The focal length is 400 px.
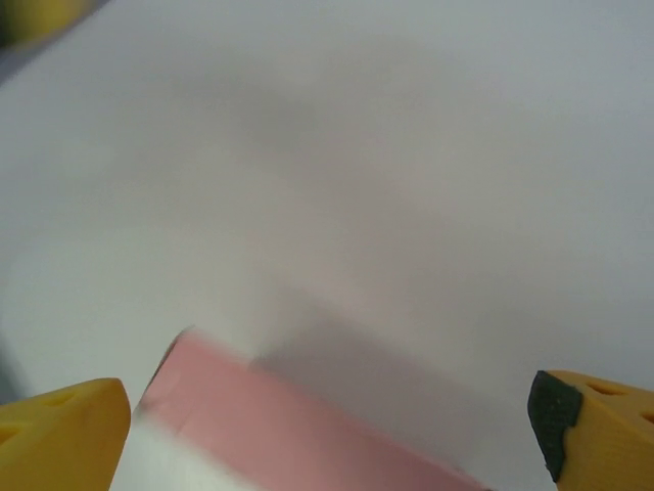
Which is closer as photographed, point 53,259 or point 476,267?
point 476,267

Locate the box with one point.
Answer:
(297, 431)

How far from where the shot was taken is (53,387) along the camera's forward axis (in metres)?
0.304

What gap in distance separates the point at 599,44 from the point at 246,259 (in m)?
0.354

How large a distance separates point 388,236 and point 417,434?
0.137 meters

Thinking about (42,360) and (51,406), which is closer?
(51,406)

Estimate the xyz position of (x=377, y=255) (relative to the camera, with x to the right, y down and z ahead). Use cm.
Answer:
(3.6, 0.8, 30.1)

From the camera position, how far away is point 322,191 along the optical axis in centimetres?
33.5

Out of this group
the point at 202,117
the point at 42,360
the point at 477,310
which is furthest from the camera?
the point at 202,117

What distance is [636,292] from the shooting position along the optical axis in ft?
0.839

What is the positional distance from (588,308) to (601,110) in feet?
0.548

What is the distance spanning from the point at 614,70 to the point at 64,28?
61.6 centimetres

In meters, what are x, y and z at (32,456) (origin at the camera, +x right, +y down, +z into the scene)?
(-0.049, 0.035, 0.065)

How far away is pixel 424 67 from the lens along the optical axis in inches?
14.64

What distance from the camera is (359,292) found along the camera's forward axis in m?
0.292

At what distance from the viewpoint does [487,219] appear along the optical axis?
296mm

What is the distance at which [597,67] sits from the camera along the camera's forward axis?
0.334m

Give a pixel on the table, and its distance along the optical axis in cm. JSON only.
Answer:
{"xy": [358, 153], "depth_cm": 34.4}

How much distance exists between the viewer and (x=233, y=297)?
1.014 ft
